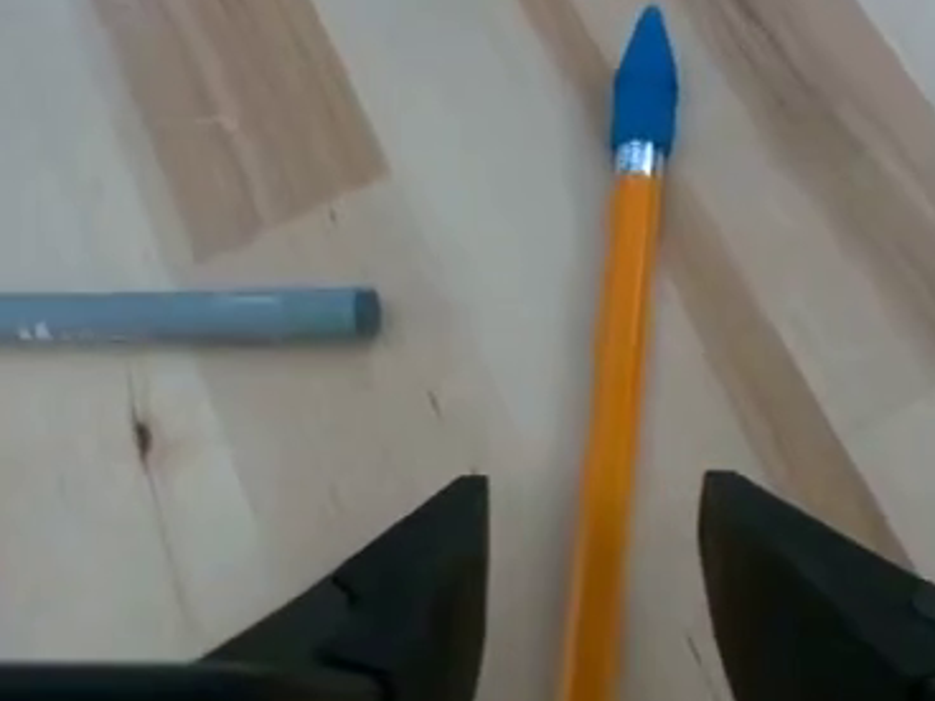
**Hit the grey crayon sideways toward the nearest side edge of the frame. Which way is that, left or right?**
left

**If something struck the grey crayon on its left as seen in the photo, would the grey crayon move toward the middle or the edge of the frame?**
the middle

